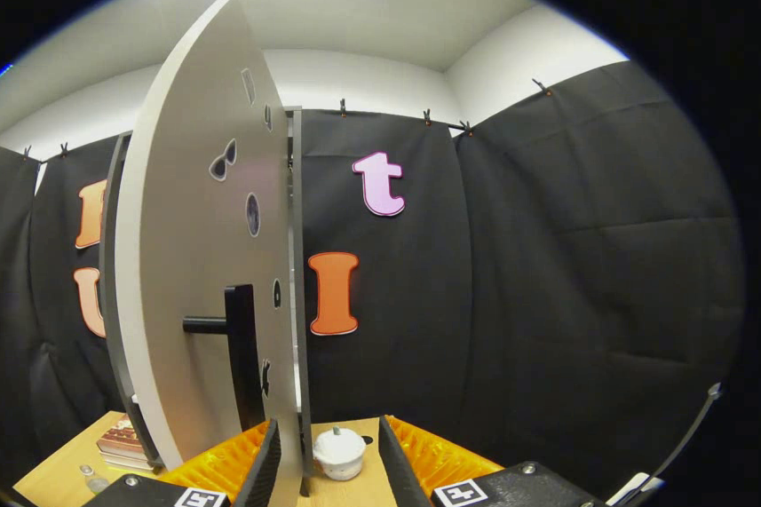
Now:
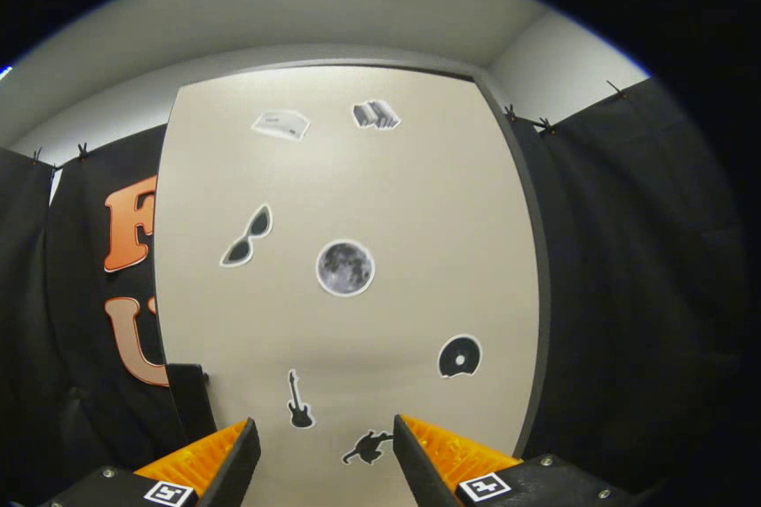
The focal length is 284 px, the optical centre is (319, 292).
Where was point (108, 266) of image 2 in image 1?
[78, 244]
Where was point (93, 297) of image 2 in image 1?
[65, 267]
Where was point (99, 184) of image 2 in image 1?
[75, 178]
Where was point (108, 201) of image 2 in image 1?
[81, 193]
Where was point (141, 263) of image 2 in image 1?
[103, 242]
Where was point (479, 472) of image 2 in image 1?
on the gripper
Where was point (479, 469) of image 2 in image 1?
on the gripper
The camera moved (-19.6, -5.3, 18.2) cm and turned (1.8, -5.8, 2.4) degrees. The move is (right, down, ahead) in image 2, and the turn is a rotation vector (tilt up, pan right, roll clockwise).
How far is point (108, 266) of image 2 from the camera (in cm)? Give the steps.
In image 1: (78, 244)
Lens distortion: too large to triangulate
Depth ≈ 69.1 cm
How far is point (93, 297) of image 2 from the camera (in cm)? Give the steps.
In image 1: (65, 267)
Lens distortion: too large to triangulate
Depth ≈ 64.2 cm
